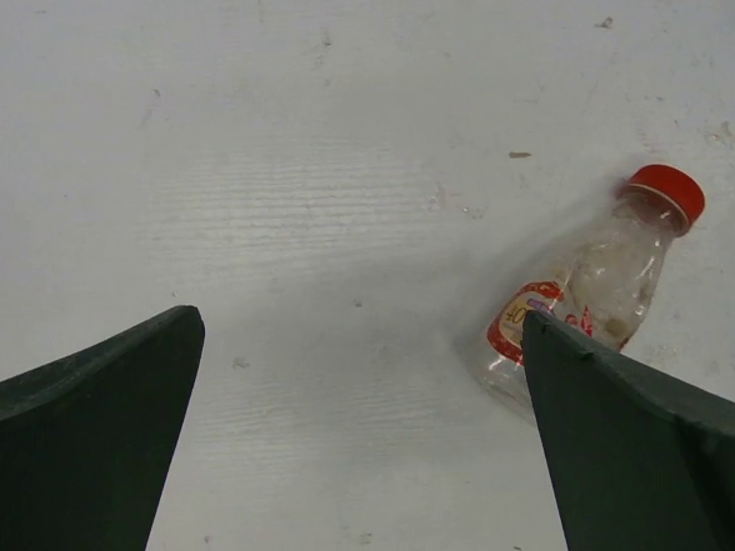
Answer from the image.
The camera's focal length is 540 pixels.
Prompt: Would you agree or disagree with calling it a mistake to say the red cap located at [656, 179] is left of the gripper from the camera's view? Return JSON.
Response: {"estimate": "agree"}

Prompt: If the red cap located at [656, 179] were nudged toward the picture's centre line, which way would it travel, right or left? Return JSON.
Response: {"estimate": "left"}

